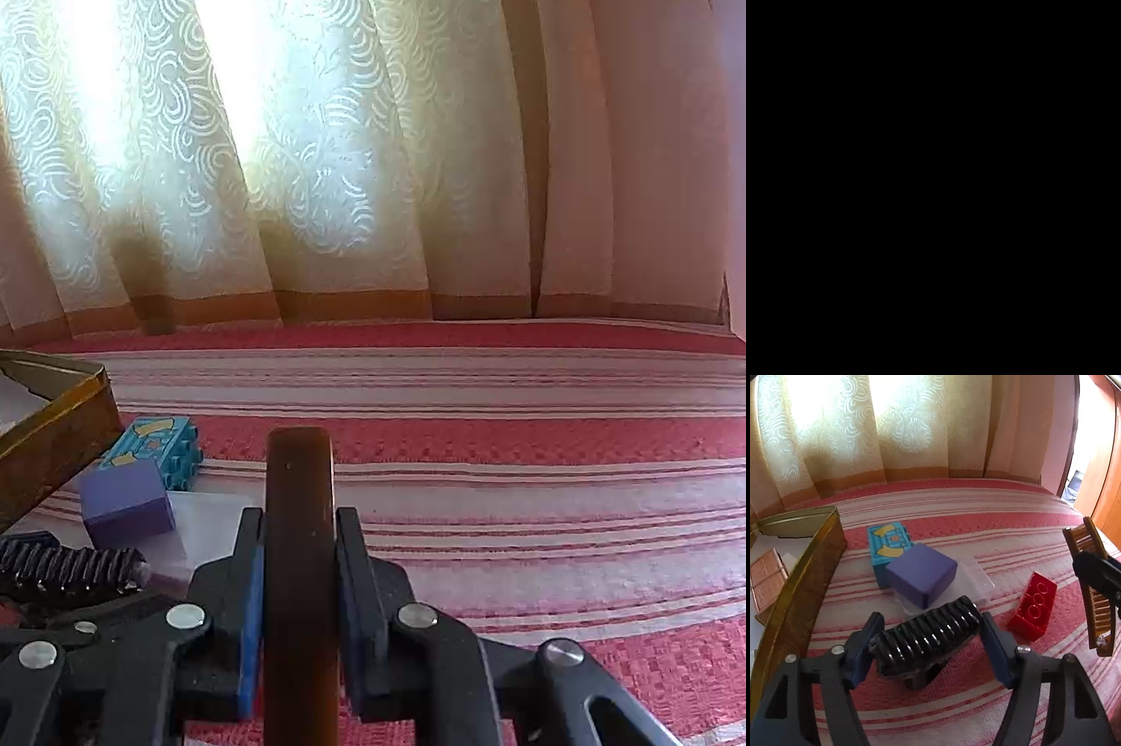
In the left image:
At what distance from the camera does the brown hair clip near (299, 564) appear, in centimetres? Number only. 9.9
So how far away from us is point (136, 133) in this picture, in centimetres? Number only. 40.1
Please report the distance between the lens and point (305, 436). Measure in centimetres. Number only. 11.9
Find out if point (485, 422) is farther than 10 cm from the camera Yes.
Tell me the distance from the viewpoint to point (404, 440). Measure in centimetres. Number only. 29.7
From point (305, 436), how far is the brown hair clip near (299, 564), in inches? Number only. 1.3
